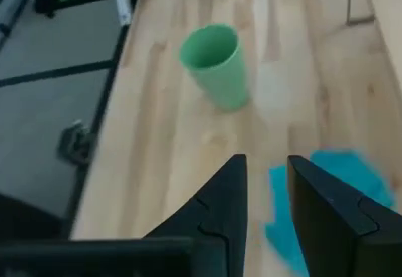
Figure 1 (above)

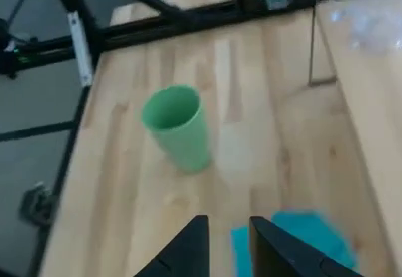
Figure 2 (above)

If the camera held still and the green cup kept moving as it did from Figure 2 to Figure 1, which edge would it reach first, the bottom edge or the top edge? the top edge
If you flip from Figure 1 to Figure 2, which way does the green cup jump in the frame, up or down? down
